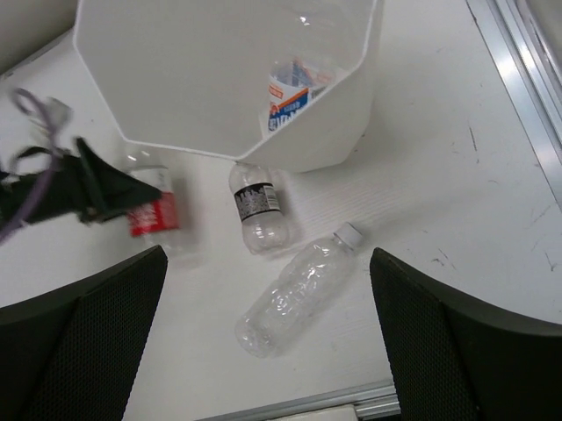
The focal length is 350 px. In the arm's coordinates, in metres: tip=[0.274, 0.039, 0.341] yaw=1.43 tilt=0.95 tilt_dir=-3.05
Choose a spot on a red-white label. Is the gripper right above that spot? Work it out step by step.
Red-white label: pixel (154, 217)
Where the gripper would land: (352, 235)
Gap right in the image ≈ -0.253 m
Gap up in the image ≈ 0.024 m
Image right, in the arm's axes = (cos(yaw), sin(yaw)) = (cos(1.43), sin(1.43)) = (0.140, 0.990)
Image up, in the arm's axes = (-sin(yaw), cos(yaw)) = (-0.990, 0.140)
Move = gap right · image right + gap up · image up = -0.253 · (0.140, 0.990) + 0.024 · (-0.990, 0.140) = (-0.059, -0.247) m
New position = tip + move = (0.274, 0.039) + (-0.059, -0.247) = (0.215, -0.208) m
Distance to move = √((-0.059)² + (-0.247)²) = 0.254 m
Lined up (within 0.02 m)? 0.254 ≥ 0.02, so no
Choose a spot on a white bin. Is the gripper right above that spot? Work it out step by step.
White bin: pixel (180, 67)
Where the gripper would land: (352, 235)
Gap right in the image ≈ -0.136 m
Gap up in the image ≈ 0.161 m
Image right, in the arm's axes = (cos(yaw), sin(yaw)) = (cos(1.43), sin(1.43)) = (0.140, 0.990)
Image up, in the arm's axes = (-sin(yaw), cos(yaw)) = (-0.990, 0.140)
Move = gap right · image right + gap up · image up = -0.136 · (0.140, 0.990) + 0.161 · (-0.990, 0.140) = (-0.178, -0.112) m
New position = tip + move = (0.274, 0.039) + (-0.178, -0.112) = (0.096, -0.073) m
Distance to move = √((-0.178)² + (-0.112)²) = 0.210 m
Lined up (within 0.02 m)? 0.210 ≥ 0.02, so no
